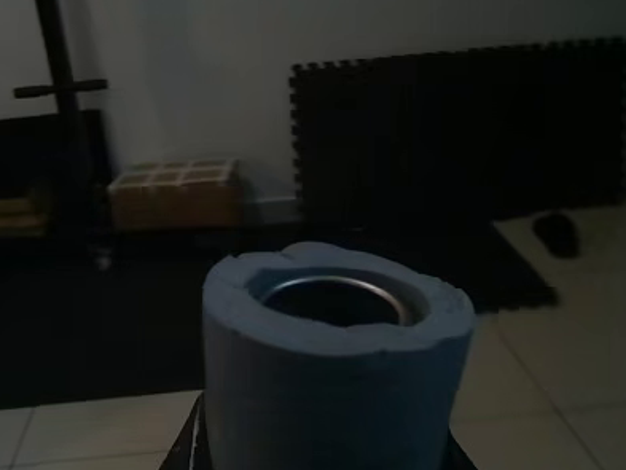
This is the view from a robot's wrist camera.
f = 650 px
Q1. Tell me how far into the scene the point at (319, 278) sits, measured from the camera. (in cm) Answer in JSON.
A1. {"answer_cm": 7.8}

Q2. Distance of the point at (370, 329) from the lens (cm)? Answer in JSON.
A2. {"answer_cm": 6.1}

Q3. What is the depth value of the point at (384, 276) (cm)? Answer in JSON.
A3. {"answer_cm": 7.8}

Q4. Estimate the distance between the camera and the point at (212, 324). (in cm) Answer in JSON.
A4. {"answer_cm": 6.2}

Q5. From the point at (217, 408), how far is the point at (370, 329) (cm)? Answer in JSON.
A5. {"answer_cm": 1.8}

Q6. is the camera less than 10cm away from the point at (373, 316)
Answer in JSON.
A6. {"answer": true}

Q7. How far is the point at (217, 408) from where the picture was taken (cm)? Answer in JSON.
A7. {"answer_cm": 6.4}

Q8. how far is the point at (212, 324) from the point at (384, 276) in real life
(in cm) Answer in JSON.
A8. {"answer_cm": 2.4}

